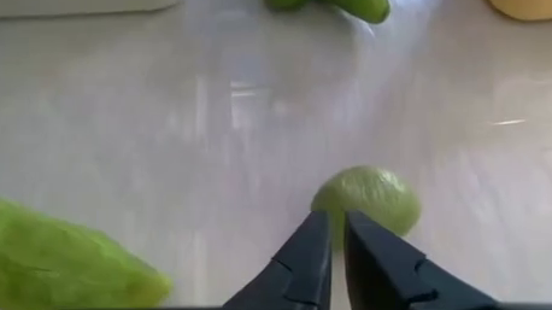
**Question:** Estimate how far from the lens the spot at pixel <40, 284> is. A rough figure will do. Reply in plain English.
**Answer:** It's about 18 cm away.

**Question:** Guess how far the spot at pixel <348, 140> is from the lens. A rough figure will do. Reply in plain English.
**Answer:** Around 27 cm.

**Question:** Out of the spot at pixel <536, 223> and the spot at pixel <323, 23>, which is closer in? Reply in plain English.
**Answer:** That would be the spot at pixel <536, 223>.

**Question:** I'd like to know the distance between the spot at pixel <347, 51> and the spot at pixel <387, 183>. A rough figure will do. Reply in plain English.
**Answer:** 16 cm or so.

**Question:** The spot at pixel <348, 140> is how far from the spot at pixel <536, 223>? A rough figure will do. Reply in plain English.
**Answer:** Somewhere around 13 cm.

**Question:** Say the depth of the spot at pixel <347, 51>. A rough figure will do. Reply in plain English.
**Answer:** The depth is 33 cm.

